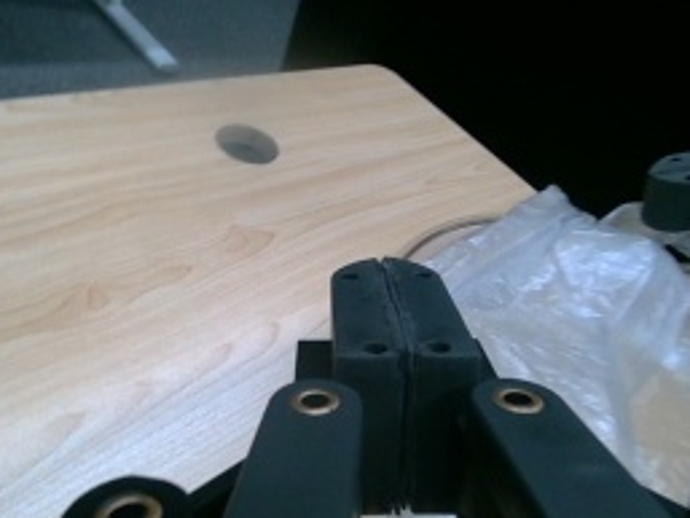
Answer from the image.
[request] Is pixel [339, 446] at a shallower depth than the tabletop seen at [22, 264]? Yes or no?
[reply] yes
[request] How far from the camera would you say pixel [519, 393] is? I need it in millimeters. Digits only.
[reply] 75
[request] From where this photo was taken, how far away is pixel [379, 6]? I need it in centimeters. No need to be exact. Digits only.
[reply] 127
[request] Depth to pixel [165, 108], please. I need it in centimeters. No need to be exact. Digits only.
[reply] 44
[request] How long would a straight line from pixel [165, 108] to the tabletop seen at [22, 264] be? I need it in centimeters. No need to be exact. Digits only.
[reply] 19
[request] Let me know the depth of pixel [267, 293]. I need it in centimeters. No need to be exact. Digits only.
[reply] 35
